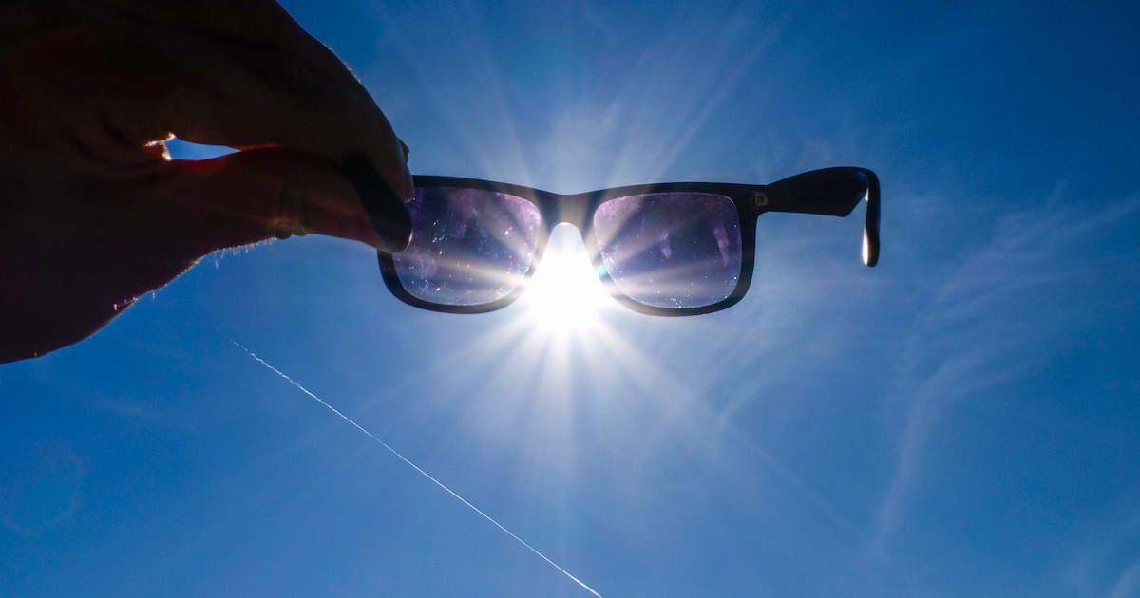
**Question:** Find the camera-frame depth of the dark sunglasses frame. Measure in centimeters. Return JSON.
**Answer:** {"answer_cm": 24.9}

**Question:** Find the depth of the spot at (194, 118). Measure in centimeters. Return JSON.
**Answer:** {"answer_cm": 12.6}

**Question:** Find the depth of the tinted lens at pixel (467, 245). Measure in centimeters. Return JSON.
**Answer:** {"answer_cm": 25.7}

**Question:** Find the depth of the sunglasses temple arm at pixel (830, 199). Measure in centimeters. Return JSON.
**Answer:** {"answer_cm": 22.6}

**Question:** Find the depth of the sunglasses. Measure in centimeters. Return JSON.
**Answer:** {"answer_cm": 27.6}

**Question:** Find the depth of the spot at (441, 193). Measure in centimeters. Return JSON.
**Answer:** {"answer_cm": 23.8}

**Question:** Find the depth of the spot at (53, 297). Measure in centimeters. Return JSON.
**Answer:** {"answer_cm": 14.1}

